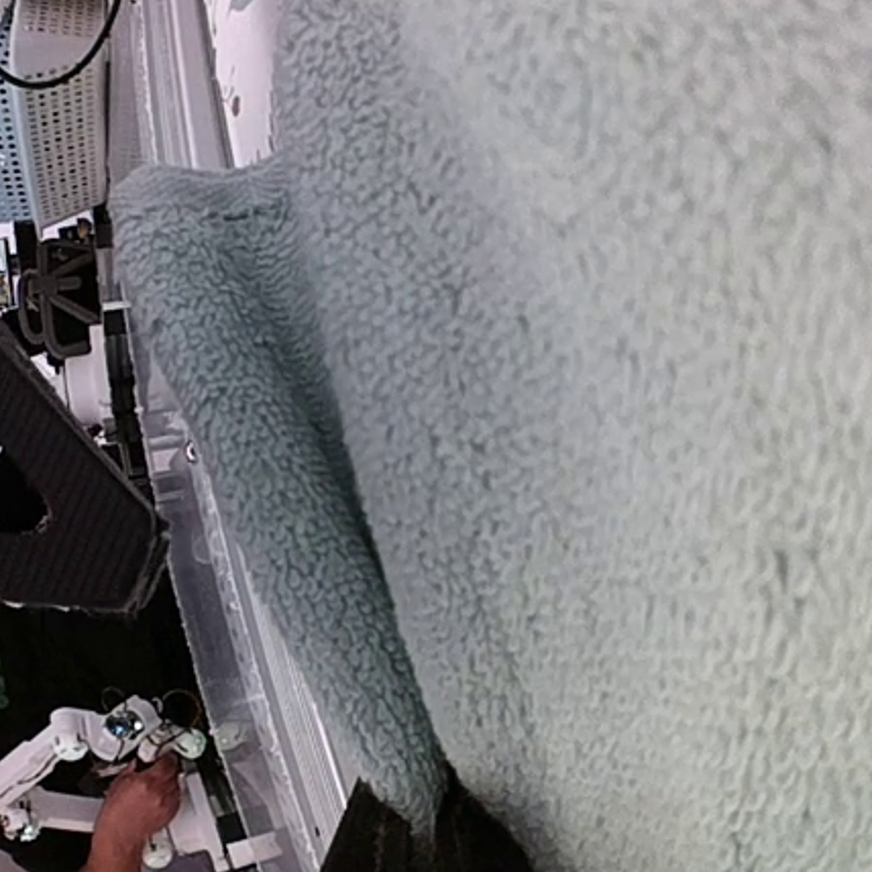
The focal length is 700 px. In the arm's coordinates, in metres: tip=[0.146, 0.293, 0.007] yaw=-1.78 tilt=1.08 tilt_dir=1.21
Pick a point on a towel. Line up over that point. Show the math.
Towel: pixel (614, 353)
Where the gripper would land: (425, 784)
Error right in the picture ≈ 0.025 m
Error up in the picture ≈ 0.068 m
Picture right, in the arm's axes = (cos(yaw), sin(yaw)) = (cos(-1.78), sin(-1.78)) = (-0.208, -0.978)
Picture up, in the arm's axes = (-sin(yaw), cos(yaw)) = (0.978, -0.208)
Move = error right × picture right + error up × picture up = 0.025 × (-0.208, -0.978) + 0.068 × (0.978, -0.208) = (0.061, -0.039) m
New position = tip + move = (0.146, 0.293) + (0.061, -0.039) = (0.207, 0.254) m
Distance to move = √(0.061² + (-0.039)²) = 0.072 m
Lined up already (within 0.02 m)? 0.072 ≥ 0.02, so no
